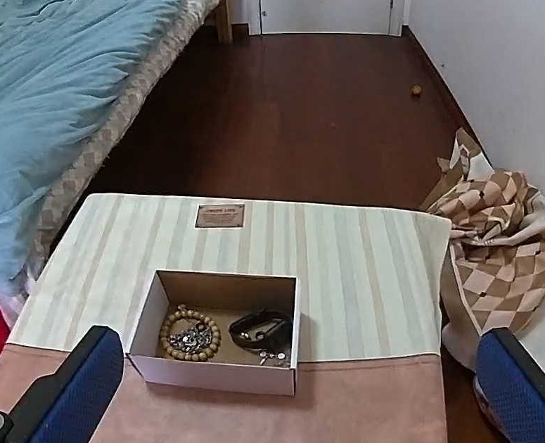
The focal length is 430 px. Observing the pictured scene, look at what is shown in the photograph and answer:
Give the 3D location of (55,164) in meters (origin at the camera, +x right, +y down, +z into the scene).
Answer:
(-0.395, -0.101, 0.714)

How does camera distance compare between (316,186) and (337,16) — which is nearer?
(316,186)

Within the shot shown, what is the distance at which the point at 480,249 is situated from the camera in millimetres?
956

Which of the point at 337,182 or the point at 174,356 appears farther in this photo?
the point at 337,182

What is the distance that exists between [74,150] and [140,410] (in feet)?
1.752

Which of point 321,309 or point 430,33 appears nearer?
point 321,309

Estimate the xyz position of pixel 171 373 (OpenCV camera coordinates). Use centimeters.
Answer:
(-11.2, 16.7, 44.8)

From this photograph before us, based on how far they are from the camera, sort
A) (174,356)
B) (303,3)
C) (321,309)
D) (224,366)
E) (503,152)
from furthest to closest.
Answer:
(303,3) > (503,152) > (321,309) > (174,356) > (224,366)

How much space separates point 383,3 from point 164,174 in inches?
67.99

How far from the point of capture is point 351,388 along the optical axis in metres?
0.465

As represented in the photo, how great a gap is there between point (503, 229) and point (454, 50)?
107.5 cm

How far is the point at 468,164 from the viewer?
1.100m

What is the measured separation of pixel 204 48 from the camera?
238.1 cm

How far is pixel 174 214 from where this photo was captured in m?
0.692

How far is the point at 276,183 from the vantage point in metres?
1.457

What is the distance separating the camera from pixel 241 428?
437 millimetres

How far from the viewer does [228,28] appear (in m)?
2.367

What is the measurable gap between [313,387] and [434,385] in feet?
0.466

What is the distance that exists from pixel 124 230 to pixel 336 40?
214.0 cm

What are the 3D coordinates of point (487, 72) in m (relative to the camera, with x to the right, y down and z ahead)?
(0.741, -0.516, 1.306)

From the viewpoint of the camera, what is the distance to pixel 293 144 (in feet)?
5.325

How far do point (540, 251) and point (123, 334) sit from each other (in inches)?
32.51

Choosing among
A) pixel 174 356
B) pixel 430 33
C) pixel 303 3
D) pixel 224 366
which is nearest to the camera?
pixel 224 366
